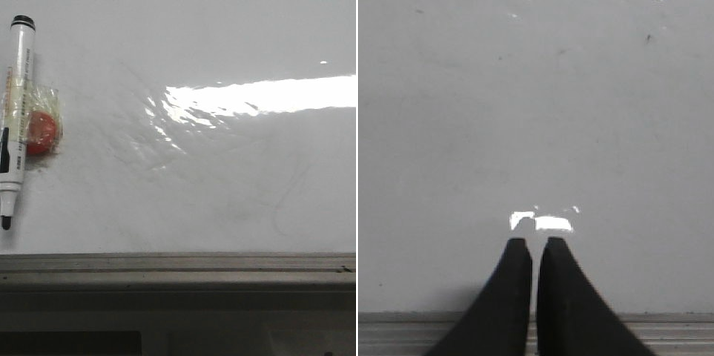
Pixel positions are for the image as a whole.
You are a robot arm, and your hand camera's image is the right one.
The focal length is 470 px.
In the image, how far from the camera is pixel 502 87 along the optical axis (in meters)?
0.15

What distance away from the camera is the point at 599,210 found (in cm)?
14.9

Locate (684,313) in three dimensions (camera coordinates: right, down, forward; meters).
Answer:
(0.046, 0.042, 0.151)

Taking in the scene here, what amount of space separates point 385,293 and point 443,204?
3.0cm

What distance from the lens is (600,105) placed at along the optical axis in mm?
153

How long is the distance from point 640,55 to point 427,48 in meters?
0.07

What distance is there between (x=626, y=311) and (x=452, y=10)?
112mm

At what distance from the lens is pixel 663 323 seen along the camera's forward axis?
150 millimetres

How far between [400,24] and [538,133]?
0.187ft

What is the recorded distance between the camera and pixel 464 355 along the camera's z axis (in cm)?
6.9

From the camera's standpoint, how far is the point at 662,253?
151mm

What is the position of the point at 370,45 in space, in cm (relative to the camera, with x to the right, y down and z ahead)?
(-5.3, -4.2, 14.8)

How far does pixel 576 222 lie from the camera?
0.15 metres

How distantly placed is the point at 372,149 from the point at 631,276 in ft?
0.29

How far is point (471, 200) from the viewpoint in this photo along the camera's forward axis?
146 mm

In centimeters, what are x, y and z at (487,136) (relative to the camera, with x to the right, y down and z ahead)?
(-1.6, -1.3, 14.8)

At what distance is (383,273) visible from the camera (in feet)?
0.46

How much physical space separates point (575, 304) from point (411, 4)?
113mm
